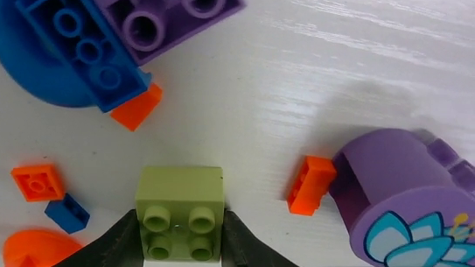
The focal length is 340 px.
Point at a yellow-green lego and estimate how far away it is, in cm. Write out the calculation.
Location: (178, 200)
Endpoints: (137, 213), (223, 214)
Span in the image = sqrt((223 - 137)^2 + (214 - 213)^2) = 86 px
Real span ≈ 3.2 cm
Depth = focal length * real span / span in the image = 340 * 3.2 / 86 = 12.7 cm
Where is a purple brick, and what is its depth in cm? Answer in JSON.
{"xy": [157, 5], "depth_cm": 8.1}
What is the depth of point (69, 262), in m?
0.09
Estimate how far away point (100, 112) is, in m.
0.12
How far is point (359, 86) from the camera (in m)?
0.11
